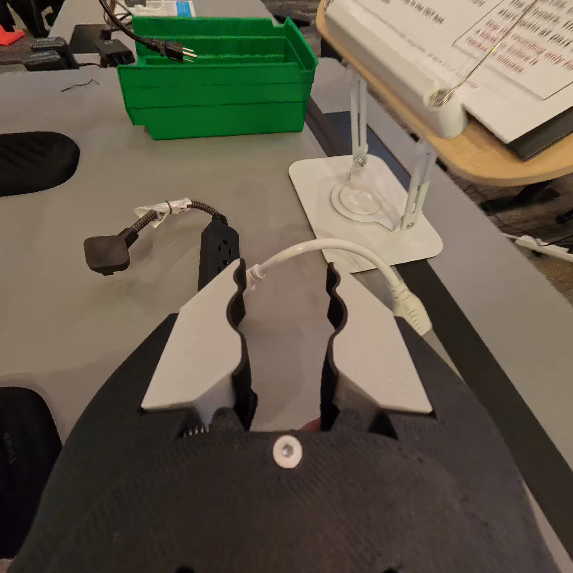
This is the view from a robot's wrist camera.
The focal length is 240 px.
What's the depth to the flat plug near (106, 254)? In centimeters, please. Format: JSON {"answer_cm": 22.8}
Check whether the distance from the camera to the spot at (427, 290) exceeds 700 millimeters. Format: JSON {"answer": false}
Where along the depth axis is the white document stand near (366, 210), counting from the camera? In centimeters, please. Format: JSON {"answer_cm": 33.9}
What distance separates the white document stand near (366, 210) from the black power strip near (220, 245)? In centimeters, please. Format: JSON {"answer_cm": 20.8}
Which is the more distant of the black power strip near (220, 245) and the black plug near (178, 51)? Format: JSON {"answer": "black plug"}
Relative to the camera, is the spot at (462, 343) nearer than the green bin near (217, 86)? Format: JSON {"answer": true}
